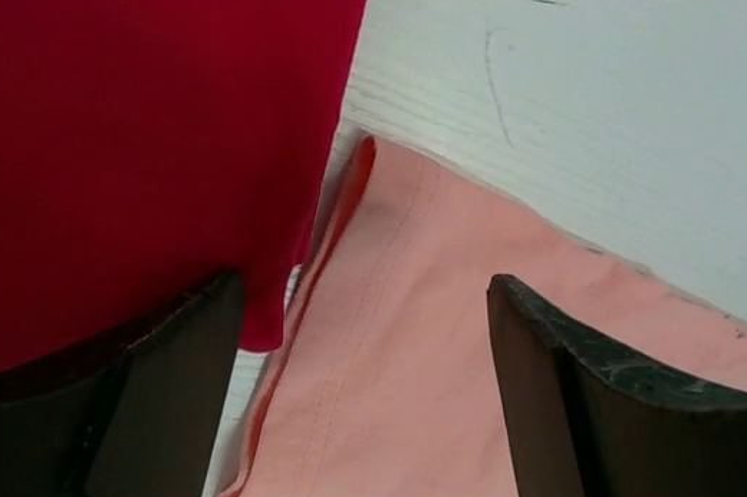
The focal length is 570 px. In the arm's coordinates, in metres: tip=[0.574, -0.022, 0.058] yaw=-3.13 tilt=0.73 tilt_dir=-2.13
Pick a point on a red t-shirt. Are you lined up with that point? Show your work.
Red t-shirt: pixel (145, 30)
Going straight down, the gripper lands at: (323, 251)
Gap right in the picture: about -0.046 m
Gap up in the picture: about 0.065 m
Picture right, in the arm's axes = (cos(yaw), sin(yaw)) = (cos(-3.13), sin(-3.13)) = (-1.000, -0.012)
Picture up, in the arm's axes = (-sin(yaw), cos(yaw)) = (0.012, -1.000)
Move = gap right * picture right + gap up * picture up = -0.046 * (-1.000, -0.012) + 0.065 * (0.012, -1.000) = (0.047, -0.064) m
Goal = tip + move = (0.574, -0.022) + (0.047, -0.064) = (0.621, -0.086) m
Distance to move = sqrt(0.047^2 + (-0.064)^2) = 0.079 m
Lined up (within 0.02 m)? 0.079 >= 0.02, so no
